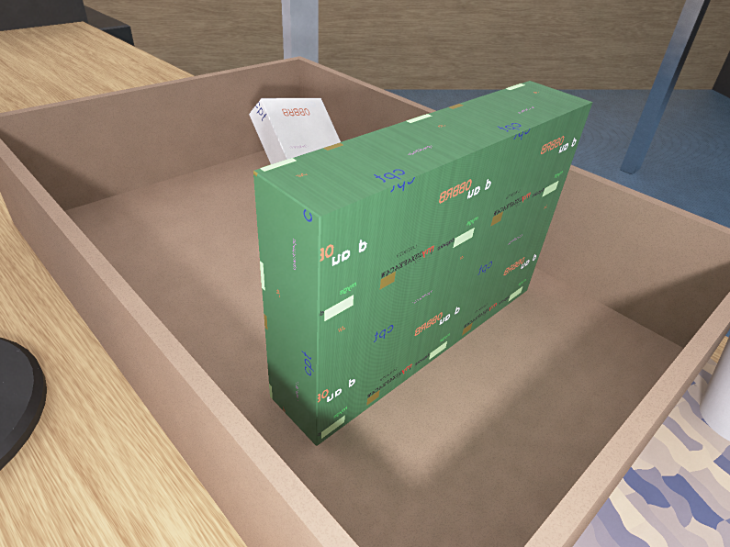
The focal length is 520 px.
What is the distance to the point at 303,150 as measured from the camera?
1.795 feet

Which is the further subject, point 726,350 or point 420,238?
point 726,350

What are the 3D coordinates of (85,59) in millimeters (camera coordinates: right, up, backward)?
(-565, 434, -1044)

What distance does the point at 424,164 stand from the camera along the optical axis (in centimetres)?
29.9

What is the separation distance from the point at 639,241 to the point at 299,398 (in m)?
0.330

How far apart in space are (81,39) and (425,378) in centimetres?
117.2

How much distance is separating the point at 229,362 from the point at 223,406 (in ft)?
0.594

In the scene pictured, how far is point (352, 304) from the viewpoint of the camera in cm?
30.8

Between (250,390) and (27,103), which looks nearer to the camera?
(250,390)

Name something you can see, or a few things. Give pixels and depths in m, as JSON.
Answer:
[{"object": "box", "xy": [292, 127], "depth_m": 0.549}]

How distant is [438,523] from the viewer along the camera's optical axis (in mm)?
331

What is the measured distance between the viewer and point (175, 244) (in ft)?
1.817

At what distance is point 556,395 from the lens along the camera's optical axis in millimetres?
420

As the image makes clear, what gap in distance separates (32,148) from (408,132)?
0.430 metres

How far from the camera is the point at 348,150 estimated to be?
1.009ft

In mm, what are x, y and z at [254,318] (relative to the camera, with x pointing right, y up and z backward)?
(-100, -41, -470)

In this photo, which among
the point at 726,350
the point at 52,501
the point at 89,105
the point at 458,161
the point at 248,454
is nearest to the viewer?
the point at 248,454

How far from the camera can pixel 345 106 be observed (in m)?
0.680
